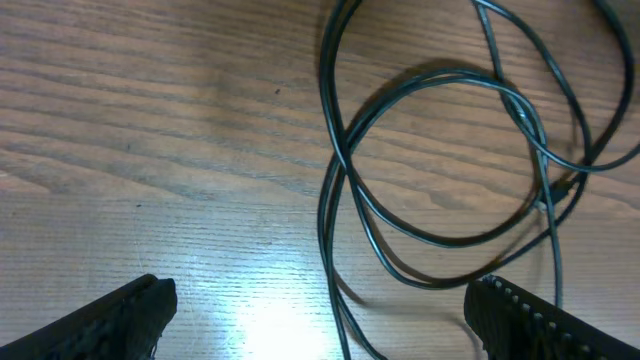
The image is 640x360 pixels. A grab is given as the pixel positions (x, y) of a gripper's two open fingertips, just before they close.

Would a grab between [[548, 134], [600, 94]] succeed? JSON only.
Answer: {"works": true}

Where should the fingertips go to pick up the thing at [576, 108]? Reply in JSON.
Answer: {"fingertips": [[561, 131], [591, 115]]}

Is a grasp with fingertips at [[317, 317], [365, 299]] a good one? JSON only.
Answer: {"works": true}

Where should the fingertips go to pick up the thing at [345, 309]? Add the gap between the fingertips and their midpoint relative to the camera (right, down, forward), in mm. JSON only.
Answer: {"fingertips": [[314, 315], [359, 292]], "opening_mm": 35, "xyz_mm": [10, 86, 226]}

